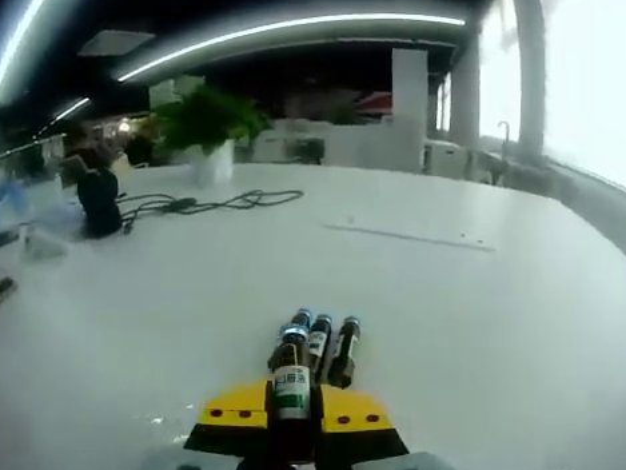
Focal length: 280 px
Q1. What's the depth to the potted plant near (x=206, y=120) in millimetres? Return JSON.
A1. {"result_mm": 728}

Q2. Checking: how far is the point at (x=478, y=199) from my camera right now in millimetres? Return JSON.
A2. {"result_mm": 661}

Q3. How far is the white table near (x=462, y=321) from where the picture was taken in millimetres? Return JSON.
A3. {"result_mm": 245}

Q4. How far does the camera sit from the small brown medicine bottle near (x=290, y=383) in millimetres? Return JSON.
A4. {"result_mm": 97}

